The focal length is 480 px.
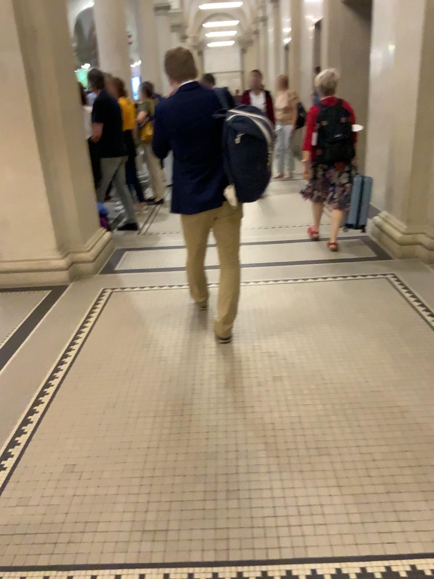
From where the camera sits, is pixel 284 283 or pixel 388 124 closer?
pixel 284 283

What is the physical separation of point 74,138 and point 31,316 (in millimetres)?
1733

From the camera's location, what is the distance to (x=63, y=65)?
3990mm

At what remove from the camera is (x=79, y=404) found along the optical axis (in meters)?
2.49

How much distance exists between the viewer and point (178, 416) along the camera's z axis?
2.36 m

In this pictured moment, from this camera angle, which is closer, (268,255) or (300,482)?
(300,482)

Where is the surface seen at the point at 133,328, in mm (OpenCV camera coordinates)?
(-579, 275, 3299)

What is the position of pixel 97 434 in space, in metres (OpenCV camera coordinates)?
(-0.57, 0.69, 2.27)

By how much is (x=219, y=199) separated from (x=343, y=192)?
2.07 metres

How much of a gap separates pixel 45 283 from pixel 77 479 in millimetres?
2534

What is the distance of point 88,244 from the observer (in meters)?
4.54

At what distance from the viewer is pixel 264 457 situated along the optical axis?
207cm

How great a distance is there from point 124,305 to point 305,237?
2175mm

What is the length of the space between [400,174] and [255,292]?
1.79 metres

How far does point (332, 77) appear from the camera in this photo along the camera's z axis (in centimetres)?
430

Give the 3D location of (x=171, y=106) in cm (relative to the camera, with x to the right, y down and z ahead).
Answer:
(-26, -103, 272)

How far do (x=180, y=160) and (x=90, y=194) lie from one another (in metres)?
2.20

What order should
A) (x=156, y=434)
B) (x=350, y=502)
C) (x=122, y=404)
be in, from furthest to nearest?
1. (x=122, y=404)
2. (x=156, y=434)
3. (x=350, y=502)

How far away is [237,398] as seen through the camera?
97.5 inches

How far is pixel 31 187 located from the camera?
4.06m

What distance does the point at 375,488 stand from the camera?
187 centimetres

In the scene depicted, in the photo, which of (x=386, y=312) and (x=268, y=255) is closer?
(x=386, y=312)

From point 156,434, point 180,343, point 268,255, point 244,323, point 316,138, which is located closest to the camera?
point 156,434
